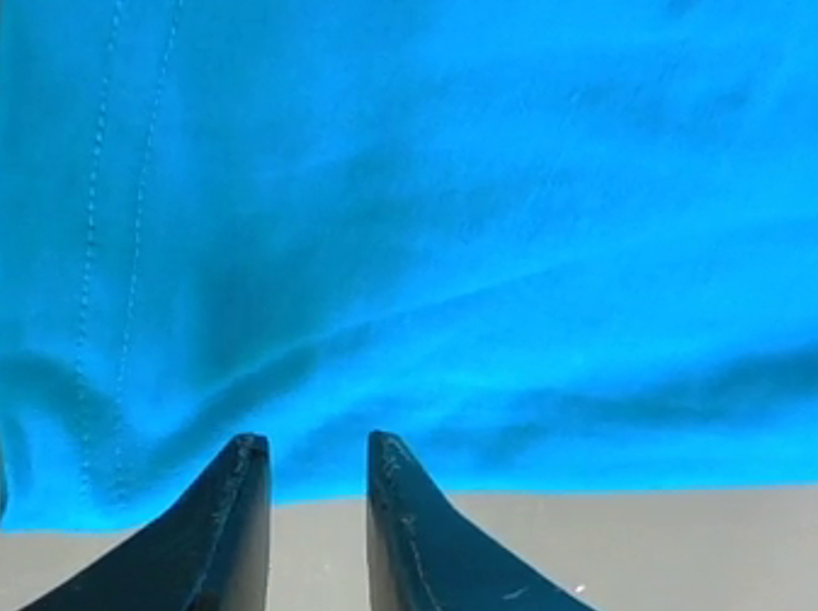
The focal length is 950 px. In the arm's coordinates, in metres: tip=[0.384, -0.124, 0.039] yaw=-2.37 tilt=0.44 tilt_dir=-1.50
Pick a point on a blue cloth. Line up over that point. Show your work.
Blue cloth: pixel (578, 122)
Spot straight below the gripper: (288, 401)
Offset right in the image ≈ 0.048 m
Offset up in the image ≈ 0.045 m
Image right, in the arm's axes = (cos(yaw), sin(yaw)) = (cos(-2.37), sin(-2.37)) = (-0.717, -0.697)
Image up, in the arm's axes = (-sin(yaw), cos(yaw)) = (0.697, -0.717)
Move = offset right × image right + offset up × image up = 0.048 × (-0.717, -0.697) + 0.045 × (0.697, -0.717) = (-0.003, -0.066) m
New position = tip + move = (0.384, -0.124) + (-0.003, -0.066) = (0.381, -0.190) m
Length of the move = √((-0.003)² + (-0.066)²) = 0.066 m
Lined up before moving (within 0.02 m)? 0.066 ≥ 0.02, so no
